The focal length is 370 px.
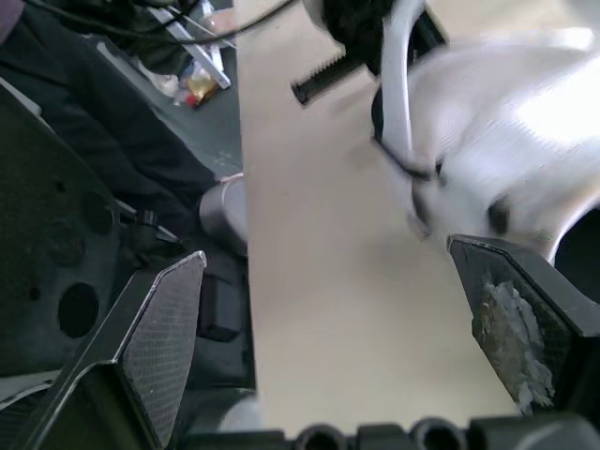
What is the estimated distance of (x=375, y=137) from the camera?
15.4 cm

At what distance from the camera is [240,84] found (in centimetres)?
30.2

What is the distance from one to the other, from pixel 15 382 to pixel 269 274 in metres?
0.130

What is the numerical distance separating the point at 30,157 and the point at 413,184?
8.04 inches

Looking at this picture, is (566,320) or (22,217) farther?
(22,217)

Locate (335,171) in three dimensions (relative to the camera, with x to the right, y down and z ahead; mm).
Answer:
(21, -35, 225)

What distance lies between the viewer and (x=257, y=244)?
233mm

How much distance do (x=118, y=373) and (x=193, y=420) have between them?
337mm

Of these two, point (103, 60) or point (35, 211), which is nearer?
point (35, 211)

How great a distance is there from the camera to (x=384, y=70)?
0.145 metres

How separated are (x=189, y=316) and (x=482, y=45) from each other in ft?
0.457

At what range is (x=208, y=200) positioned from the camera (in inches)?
16.44

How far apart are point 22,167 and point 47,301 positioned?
7.4cm

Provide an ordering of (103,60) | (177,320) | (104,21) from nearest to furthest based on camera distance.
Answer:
(177,320) < (104,21) < (103,60)

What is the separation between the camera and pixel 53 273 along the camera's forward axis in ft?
0.655

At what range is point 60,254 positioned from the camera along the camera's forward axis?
20.7 cm

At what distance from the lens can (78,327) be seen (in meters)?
0.206

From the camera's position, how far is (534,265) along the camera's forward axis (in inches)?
2.86

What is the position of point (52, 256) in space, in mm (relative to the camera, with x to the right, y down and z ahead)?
(-138, 16, 201)

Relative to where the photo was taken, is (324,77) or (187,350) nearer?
(187,350)

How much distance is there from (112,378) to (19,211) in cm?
17.8

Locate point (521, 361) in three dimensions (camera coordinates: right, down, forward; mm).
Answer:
(43, 26, 71)

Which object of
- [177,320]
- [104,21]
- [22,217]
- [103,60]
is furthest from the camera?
[103,60]
